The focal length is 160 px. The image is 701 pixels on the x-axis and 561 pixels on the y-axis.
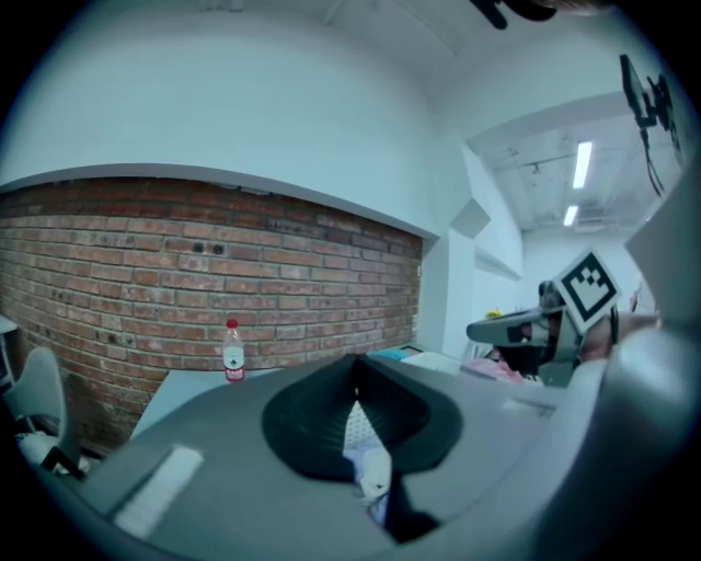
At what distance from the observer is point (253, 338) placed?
533mm

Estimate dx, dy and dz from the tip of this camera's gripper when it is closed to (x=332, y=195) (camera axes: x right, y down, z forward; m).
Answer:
(-0.082, -0.336, 0.443)

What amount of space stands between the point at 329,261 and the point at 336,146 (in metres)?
0.475

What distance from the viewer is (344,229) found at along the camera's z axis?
73.4cm

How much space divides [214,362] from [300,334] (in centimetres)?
34.8

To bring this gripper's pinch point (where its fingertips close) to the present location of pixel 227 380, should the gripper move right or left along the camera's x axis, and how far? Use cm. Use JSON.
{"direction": "left", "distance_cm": 39.5}

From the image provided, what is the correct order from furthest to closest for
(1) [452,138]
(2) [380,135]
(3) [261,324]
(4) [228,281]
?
(1) [452,138] → (2) [380,135] → (3) [261,324] → (4) [228,281]

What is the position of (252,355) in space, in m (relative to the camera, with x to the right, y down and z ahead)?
(-0.377, 0.304, 0.527)

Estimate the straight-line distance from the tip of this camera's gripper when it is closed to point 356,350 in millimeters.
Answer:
733

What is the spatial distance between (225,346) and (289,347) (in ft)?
0.850

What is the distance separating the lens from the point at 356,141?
604 mm

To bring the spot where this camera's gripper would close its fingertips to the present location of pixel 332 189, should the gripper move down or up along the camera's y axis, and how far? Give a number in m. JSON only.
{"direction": "up", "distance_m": 0.362}

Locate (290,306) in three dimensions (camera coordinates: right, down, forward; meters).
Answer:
(-0.241, 0.123, 0.611)

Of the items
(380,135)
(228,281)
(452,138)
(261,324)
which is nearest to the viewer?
(228,281)

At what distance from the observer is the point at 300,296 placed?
631mm

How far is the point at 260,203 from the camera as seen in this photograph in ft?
1.783

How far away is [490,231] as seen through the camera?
149.3cm

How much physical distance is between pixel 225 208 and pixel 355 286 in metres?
0.620

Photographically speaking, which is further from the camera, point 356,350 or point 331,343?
point 356,350

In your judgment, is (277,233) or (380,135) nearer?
(277,233)

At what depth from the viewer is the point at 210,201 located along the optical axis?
17.65 inches

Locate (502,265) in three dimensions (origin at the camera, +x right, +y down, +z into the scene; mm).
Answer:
(2221, -134, 1967)

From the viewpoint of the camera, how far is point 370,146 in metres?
0.645

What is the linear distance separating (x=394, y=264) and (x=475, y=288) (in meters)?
1.323

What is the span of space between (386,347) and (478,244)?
117.7 cm

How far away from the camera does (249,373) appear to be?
0.501 meters

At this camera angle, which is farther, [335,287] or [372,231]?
[372,231]
